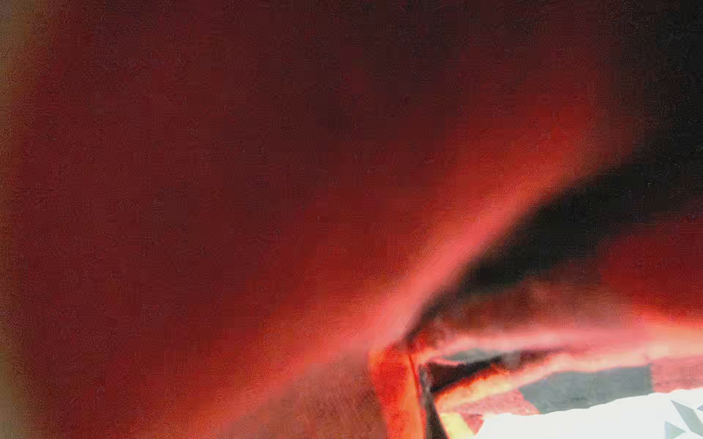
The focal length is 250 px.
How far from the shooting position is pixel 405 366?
10.4 cm

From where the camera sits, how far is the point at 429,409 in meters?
0.069

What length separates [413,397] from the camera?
87mm

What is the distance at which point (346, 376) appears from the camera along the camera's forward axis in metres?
0.096

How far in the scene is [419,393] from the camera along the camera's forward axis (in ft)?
0.235

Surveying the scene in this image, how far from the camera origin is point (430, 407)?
0.069 m
